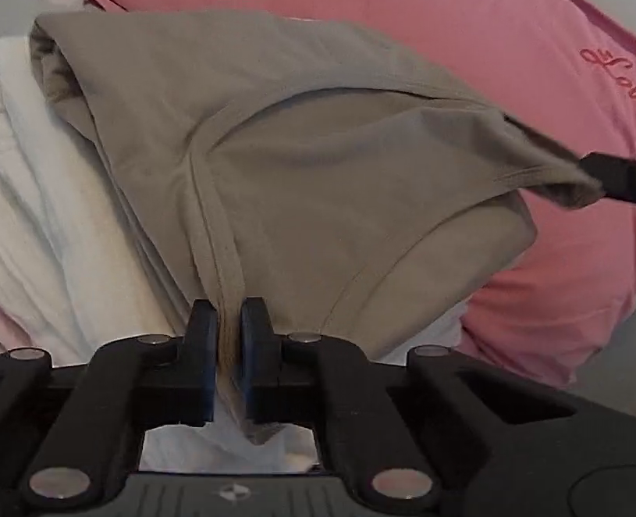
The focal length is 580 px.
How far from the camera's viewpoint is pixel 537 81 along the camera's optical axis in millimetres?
465

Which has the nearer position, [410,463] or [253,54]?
[410,463]

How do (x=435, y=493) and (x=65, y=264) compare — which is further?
(x=65, y=264)

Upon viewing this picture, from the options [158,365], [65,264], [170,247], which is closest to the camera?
[158,365]

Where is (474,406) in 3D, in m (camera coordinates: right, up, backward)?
(0.023, -0.022, -0.082)

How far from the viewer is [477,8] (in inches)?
18.93

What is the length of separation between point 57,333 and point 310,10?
0.342m

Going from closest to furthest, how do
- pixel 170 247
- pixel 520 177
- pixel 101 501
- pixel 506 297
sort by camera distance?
pixel 101 501
pixel 170 247
pixel 520 177
pixel 506 297

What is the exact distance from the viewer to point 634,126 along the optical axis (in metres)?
0.472

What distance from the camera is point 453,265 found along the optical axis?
19.9cm

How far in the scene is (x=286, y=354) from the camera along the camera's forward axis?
0.109 metres

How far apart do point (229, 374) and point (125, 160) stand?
0.247 feet

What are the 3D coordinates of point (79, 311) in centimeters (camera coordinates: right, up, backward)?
(-7.6, -1.9, -17.8)

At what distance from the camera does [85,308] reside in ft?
0.576

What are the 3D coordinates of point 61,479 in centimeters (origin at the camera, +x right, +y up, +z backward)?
(-2.9, -2.7, -6.1)

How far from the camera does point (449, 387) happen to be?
0.288ft

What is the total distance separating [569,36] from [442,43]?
148 mm

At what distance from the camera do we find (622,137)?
471 millimetres

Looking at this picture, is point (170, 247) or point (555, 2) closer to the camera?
point (170, 247)

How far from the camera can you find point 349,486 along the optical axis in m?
0.067

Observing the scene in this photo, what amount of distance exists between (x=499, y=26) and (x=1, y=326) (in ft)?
1.503

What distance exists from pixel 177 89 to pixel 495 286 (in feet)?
1.051

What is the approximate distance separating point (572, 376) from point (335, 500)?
489 mm
